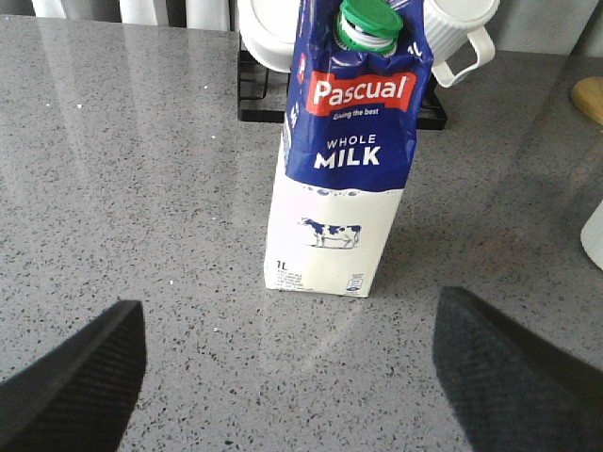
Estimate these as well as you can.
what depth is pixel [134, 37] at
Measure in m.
0.577 m
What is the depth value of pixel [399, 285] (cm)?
34.2 cm
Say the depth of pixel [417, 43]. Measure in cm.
21.0 cm
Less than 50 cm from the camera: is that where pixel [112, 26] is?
no
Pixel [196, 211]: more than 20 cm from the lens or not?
yes
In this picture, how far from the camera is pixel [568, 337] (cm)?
32.6 cm
